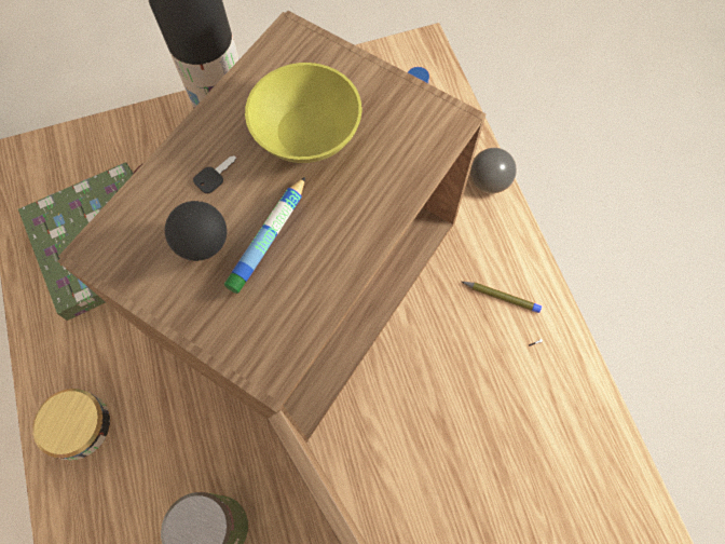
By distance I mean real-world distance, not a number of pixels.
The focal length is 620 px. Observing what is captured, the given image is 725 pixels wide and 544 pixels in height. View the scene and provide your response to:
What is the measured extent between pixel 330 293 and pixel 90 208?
0.48 m

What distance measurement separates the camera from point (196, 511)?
2.175ft

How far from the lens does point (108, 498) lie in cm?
77.3

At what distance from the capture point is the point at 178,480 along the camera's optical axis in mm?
779

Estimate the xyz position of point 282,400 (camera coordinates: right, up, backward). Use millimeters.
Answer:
(-72, -115, -555)

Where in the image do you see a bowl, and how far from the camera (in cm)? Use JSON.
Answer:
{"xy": [303, 112], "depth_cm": 66.5}

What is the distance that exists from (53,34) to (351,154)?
1856 mm

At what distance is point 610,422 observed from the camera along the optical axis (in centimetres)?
80.0

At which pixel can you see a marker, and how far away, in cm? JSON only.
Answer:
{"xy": [264, 238], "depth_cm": 59.7}

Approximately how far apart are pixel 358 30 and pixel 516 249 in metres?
1.41

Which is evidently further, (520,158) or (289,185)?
(520,158)

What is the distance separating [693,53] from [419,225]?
162.2cm

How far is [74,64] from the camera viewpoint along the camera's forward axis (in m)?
2.01

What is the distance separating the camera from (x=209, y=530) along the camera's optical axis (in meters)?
0.66

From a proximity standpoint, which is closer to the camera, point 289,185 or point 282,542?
point 289,185

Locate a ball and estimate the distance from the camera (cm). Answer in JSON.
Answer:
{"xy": [195, 230], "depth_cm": 55.9}

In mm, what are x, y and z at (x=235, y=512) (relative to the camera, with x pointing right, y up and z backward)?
(-143, -271, -703)

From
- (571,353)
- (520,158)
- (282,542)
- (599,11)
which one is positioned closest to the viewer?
(282,542)

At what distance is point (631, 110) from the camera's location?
6.321 feet

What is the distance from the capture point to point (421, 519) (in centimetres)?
75.9
